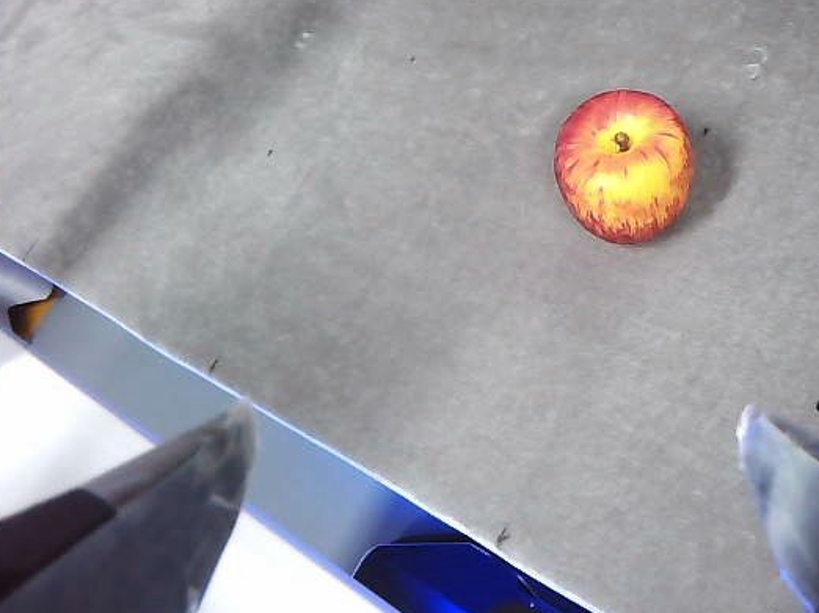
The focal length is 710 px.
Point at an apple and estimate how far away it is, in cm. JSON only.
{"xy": [622, 151], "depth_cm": 35.0}
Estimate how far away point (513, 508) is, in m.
0.353
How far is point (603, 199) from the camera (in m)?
0.345
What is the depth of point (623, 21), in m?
0.455
